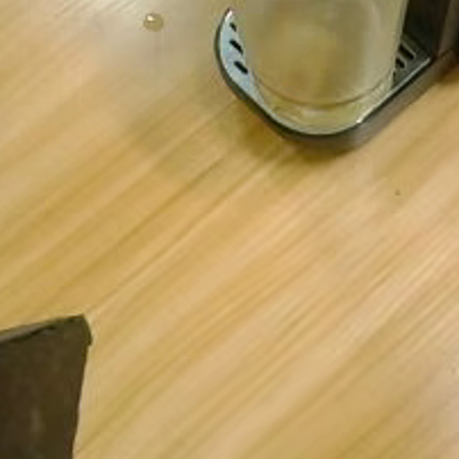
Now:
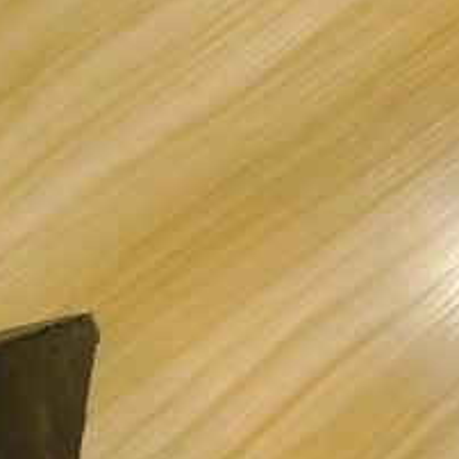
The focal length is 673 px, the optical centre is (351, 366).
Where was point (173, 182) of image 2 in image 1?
out of view
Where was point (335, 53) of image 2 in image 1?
[398, 348]
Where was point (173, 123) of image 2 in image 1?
[254, 437]
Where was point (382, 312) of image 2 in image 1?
out of view
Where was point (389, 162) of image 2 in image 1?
out of view
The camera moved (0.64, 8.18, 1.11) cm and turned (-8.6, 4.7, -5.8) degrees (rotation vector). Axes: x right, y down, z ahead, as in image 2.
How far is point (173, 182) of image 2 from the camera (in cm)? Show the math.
Match in image 1: out of view, so can't triangulate
Depth by eye: about 27.7 cm
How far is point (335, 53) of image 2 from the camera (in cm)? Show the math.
Match in image 1: (398, 348)
Lens distortion: small
Without the rotation = (398, 348) rotated by (8.6, -4.7, 5.8) degrees = (350, 248)
Disparity in y = 248 - 53 = 195 px
Pixels from centre = 248 - 366 = -118 px
Depth = (focal length * move down - pixels from centre * move ahead) / disparity = (673 * 8.18 - (-118) * 1.11) / 195 = (5505.14 - (-130.98)) / 195 = 5636.12 / 195 = 28.9 cm
